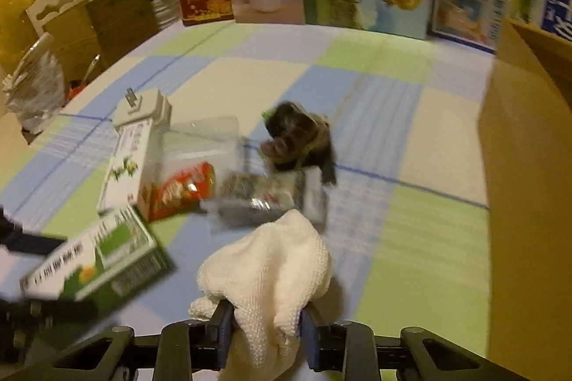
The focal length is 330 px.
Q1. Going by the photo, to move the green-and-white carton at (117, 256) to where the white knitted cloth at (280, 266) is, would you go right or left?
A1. right

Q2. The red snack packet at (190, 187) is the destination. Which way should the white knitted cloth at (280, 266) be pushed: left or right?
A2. left

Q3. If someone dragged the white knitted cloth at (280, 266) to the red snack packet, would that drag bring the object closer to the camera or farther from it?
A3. farther

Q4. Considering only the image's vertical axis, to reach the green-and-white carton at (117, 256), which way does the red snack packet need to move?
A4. down

